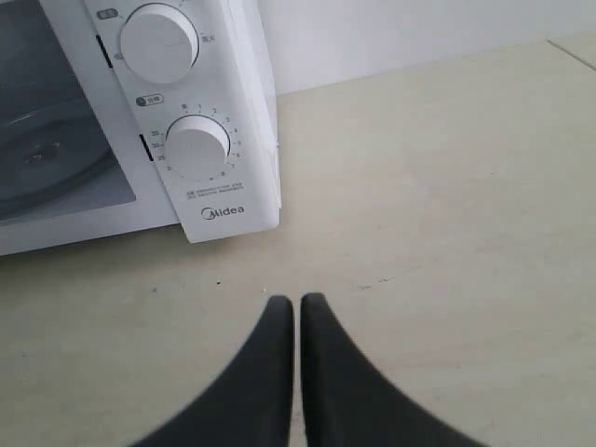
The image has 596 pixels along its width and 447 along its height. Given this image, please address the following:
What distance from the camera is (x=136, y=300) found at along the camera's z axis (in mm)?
378

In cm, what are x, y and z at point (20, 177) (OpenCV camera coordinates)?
(-24.3, -2.4, 40.8)

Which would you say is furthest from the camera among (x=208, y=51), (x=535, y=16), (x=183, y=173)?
(x=535, y=16)

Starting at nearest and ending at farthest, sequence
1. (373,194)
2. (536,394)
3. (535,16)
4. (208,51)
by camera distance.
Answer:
(536,394) < (208,51) < (373,194) < (535,16)

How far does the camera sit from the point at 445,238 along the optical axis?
0.367 metres

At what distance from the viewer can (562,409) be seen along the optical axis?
0.249 metres

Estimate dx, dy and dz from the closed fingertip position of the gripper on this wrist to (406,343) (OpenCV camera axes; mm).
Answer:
(70, 56, 179)

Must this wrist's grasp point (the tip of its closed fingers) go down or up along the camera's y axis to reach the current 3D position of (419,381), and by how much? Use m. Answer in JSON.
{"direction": "down", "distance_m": 0.072}

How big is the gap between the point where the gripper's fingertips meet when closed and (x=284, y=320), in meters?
0.022

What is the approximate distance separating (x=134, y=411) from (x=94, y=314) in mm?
107

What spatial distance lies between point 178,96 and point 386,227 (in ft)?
0.652

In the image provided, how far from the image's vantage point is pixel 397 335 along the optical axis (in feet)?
1.001

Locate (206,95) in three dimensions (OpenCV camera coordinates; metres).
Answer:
(-0.061, -0.074, 0.312)

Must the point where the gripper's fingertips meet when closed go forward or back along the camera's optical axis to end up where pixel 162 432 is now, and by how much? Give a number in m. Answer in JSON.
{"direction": "back", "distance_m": 0.058}

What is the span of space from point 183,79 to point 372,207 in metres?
0.200

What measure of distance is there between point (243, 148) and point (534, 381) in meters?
0.238

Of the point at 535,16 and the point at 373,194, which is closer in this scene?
the point at 373,194

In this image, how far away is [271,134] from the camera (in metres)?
0.433

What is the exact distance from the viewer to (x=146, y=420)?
0.291m

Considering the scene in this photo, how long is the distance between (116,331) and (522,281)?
301mm

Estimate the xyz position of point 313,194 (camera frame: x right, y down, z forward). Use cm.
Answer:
(1.7, -1.0, 45.0)

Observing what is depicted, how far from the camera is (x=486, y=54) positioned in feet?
2.041

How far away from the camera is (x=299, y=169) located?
490mm

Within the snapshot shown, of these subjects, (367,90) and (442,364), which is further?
(367,90)

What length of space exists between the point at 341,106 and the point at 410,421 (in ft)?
1.792

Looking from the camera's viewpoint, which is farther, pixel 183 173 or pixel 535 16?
pixel 535 16

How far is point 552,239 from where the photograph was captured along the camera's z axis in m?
0.346
